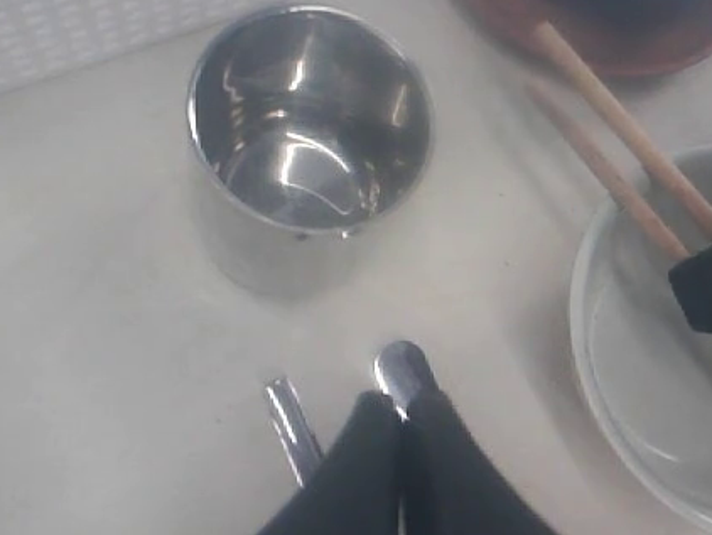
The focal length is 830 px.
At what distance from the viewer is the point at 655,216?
0.284 meters

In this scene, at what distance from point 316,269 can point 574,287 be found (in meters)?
0.093

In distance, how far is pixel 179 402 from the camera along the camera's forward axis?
28.0 cm

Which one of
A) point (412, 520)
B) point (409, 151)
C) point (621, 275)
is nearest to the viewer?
point (412, 520)

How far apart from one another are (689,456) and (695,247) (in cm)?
7.7

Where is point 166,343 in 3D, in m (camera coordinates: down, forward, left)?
(0.025, 0.285, 0.063)

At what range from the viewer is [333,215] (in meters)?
0.302

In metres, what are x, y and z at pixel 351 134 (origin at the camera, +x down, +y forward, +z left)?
(-0.048, 0.295, 0.001)

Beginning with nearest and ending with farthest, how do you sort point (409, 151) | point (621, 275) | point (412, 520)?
point (412, 520), point (409, 151), point (621, 275)

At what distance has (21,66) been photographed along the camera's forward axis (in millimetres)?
284

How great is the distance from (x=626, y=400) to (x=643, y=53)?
0.142m

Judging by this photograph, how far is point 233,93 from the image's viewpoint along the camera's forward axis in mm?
267

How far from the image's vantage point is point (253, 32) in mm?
246

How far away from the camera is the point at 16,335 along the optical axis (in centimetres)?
27.9

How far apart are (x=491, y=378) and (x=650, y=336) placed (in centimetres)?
6.3

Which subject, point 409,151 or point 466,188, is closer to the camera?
point 409,151

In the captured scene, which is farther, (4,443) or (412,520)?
(4,443)

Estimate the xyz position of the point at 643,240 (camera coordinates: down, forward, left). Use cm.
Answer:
(-1.0, 30.5, -10.8)

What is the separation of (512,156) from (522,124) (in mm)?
15

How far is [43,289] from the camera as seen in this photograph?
28.4cm

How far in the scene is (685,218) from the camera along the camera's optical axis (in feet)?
0.984

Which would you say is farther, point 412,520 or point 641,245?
point 641,245

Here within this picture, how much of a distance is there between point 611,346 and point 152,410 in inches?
6.43
